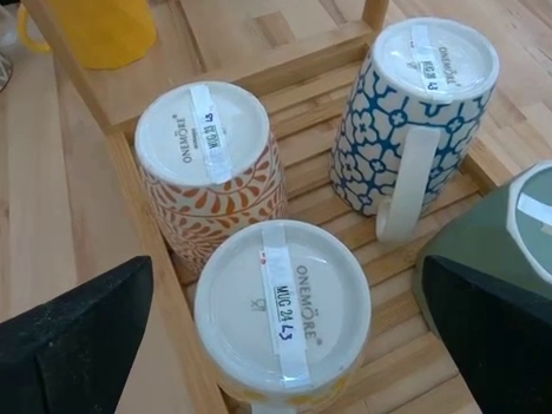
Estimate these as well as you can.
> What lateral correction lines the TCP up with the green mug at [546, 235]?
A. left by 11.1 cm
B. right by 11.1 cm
B.
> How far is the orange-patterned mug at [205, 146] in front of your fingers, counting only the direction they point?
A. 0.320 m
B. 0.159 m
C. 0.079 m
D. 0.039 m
C.
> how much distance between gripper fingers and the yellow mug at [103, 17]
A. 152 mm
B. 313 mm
B.
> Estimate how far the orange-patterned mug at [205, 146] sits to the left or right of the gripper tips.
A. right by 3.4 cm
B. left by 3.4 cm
B.
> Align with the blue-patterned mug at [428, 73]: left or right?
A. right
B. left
A.
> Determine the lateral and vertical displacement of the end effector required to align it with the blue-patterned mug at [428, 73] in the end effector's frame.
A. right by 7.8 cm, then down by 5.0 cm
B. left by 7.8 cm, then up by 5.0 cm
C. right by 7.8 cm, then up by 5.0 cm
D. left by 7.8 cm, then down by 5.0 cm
C.
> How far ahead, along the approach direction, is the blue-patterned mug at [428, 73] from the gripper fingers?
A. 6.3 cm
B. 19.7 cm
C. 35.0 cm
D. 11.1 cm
D.
